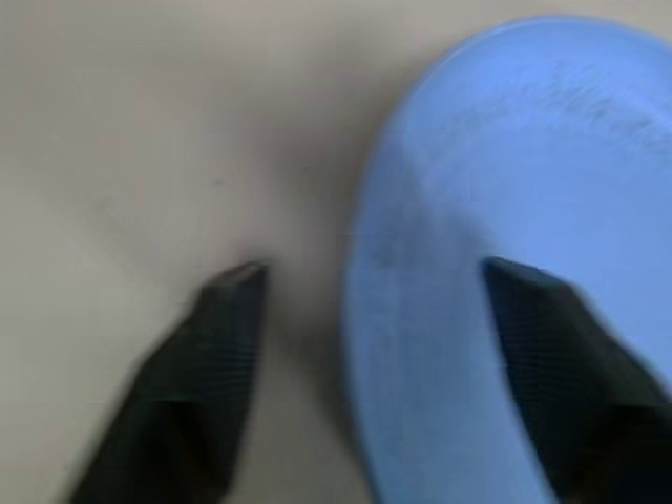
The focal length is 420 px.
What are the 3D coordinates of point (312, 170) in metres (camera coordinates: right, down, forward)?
(-0.005, -0.023, 0.117)

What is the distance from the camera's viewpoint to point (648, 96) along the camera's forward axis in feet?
0.51

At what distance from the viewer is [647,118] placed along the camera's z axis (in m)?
0.16

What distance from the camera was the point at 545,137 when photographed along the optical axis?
0.14 metres

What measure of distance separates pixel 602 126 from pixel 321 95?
4.25 inches

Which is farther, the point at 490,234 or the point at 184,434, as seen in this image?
the point at 490,234

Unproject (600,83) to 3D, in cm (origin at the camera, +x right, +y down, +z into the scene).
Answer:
(9.9, -6.2, 15.1)

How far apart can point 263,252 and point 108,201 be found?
1.57 inches

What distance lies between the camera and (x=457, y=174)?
12.5 centimetres

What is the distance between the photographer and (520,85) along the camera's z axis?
0.14 metres

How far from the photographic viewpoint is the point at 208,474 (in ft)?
0.23

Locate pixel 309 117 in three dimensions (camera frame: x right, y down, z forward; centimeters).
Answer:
(-0.6, -4.0, 12.2)

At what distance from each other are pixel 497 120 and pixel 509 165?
0.050 feet

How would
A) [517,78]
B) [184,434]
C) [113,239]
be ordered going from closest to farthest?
[184,434] < [113,239] < [517,78]

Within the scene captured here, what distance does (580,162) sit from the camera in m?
0.15

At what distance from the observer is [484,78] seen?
0.13 m

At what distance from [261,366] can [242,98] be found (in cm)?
7.5

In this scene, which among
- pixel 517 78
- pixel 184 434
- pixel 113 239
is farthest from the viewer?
pixel 517 78

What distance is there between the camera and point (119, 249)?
9.9 centimetres

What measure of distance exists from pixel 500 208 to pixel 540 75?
53 mm

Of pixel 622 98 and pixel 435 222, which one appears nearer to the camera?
pixel 435 222

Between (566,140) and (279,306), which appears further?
(566,140)
